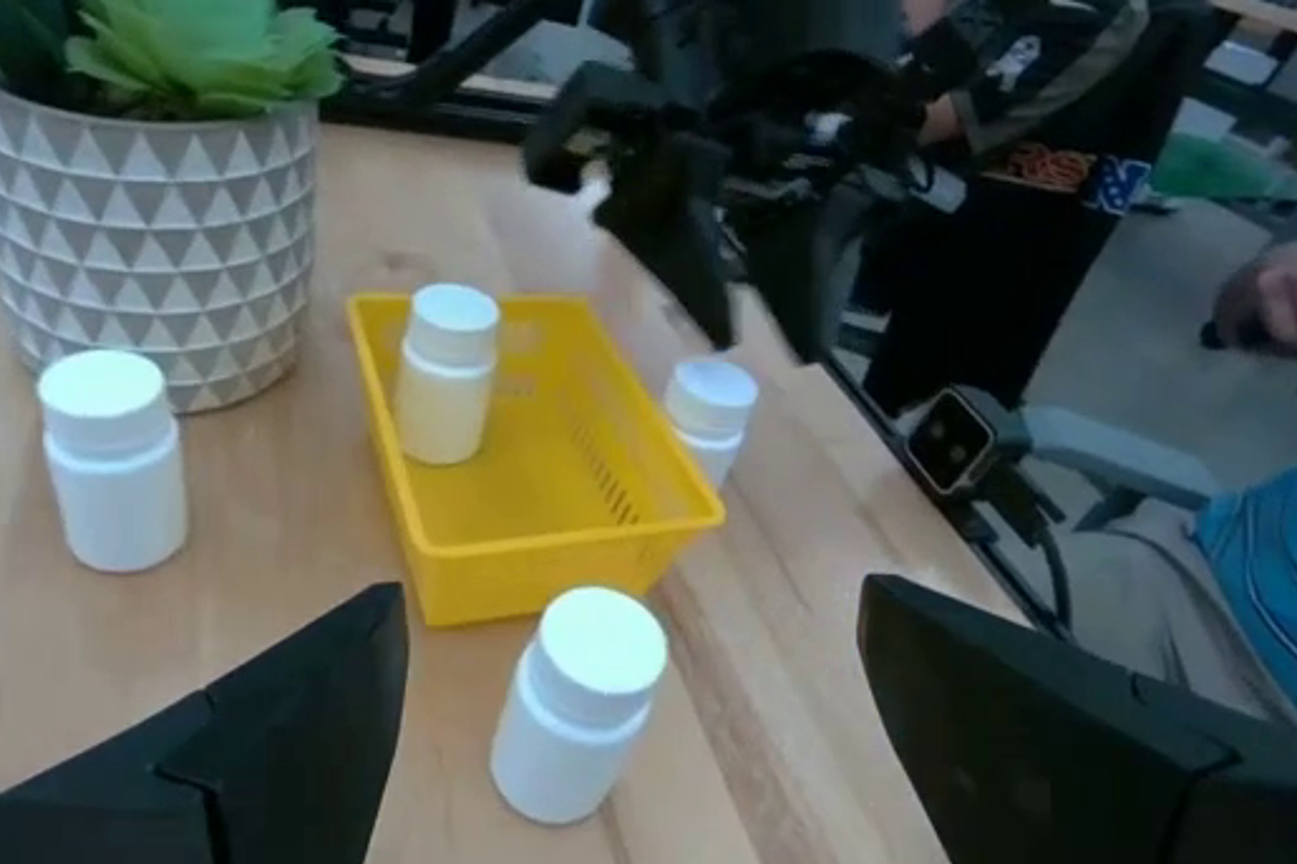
| the white bottle at x=588, y=671 width estimate | 3.8 cm |
| distance the pale triangle-patterned pot at x=147, y=215 to the stored bottle at x=711, y=394 | 22.2 cm |
| the white bottle at x=588, y=671 depth estimate | 21.5 cm |
